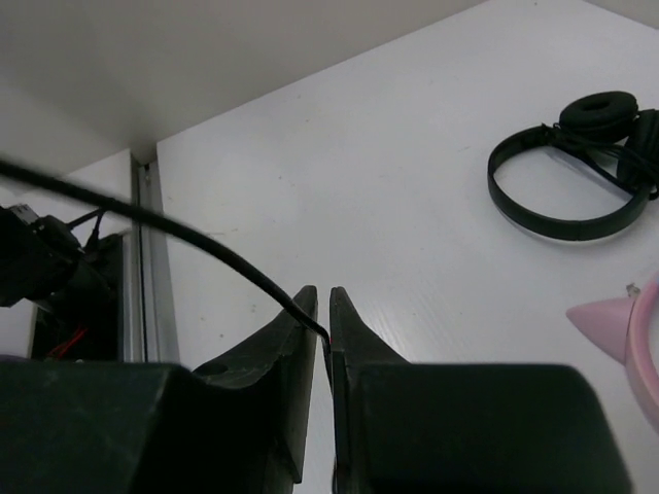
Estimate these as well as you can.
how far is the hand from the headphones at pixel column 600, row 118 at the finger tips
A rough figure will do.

About 37 cm.

